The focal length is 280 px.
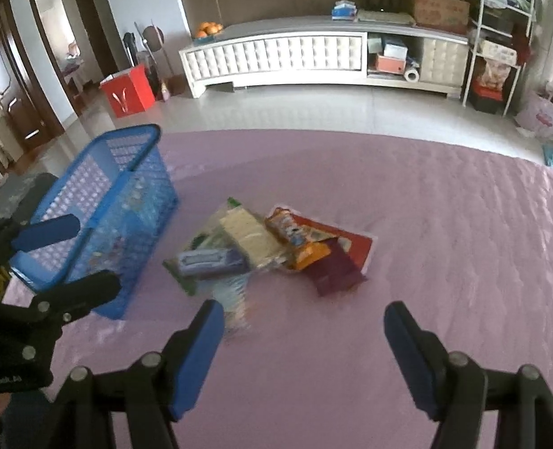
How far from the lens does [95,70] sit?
2.609 m

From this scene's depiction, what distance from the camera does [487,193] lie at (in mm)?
311

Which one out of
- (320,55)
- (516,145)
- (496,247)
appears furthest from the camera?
(320,55)

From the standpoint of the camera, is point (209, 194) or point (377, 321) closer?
point (377, 321)

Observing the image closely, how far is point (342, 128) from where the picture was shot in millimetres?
1165

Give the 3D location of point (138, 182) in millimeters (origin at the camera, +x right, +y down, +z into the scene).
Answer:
(-165, -50, 293)

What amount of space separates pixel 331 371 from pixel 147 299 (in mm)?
234

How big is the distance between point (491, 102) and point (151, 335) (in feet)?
5.616

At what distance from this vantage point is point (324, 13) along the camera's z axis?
1.282 metres

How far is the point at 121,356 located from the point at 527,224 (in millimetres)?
567

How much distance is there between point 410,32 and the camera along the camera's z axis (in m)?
0.994

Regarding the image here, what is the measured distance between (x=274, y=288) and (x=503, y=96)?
5.361 feet

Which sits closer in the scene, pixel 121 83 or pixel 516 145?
pixel 516 145

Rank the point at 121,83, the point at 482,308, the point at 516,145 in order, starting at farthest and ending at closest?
1. the point at 121,83
2. the point at 516,145
3. the point at 482,308

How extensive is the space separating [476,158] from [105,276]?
0.495 metres

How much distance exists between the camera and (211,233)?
337 mm

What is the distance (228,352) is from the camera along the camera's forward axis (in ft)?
0.839

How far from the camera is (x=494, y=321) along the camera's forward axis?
0.693ft

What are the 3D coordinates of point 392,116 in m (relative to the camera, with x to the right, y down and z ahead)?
(0.550, -0.532, 1.170)

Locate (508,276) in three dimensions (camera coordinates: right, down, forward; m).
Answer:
(0.274, 0.061, 0.234)

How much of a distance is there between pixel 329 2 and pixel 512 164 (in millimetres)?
1513

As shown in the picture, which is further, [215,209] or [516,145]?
[516,145]

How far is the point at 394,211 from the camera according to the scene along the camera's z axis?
323mm
